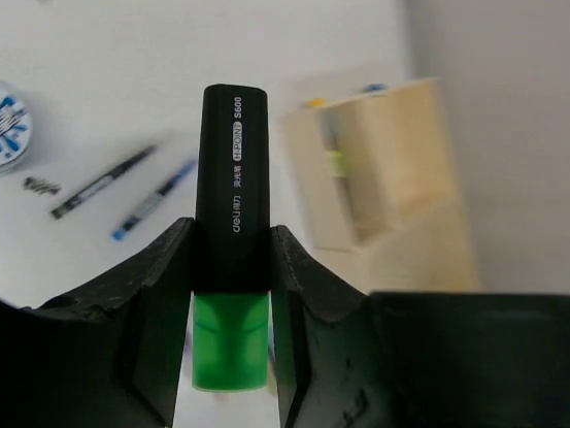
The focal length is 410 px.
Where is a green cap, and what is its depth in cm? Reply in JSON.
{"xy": [230, 332], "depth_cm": 13.2}
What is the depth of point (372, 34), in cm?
59.5
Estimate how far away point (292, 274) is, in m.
0.09
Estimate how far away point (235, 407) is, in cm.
43.0
